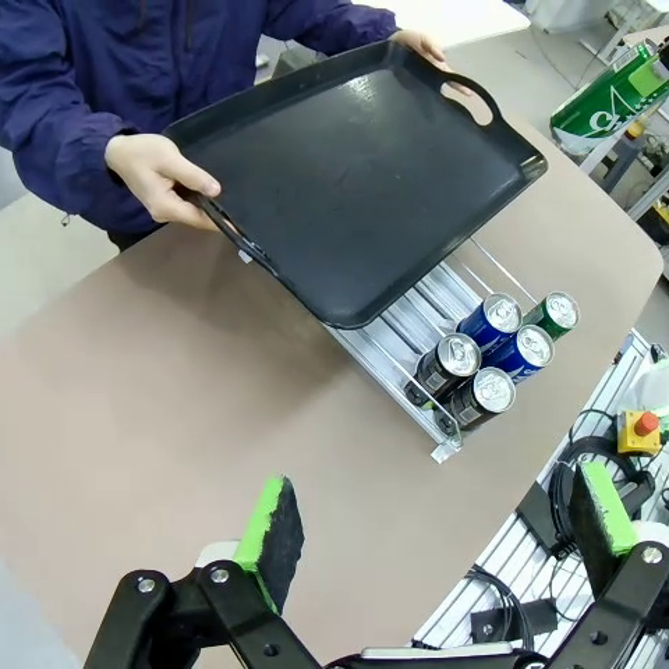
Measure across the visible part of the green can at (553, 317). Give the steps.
Physical span ~ 4.6 cm
Opposite edges: (541, 304), (567, 331)
Span in pixels = sqrt((567 - 541)**2 + (331 - 304)**2) = 37 px
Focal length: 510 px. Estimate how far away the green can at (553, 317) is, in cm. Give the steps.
Depth = focal length * physical span / span in pixels = 510 * 4.6 / 37 = 63.4 cm
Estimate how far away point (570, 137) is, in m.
0.426
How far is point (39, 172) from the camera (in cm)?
46.8
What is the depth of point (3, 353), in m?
0.486
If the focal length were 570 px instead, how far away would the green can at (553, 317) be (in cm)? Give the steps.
Depth = focal length * physical span / span in pixels = 570 * 4.6 / 37 = 70.9 cm
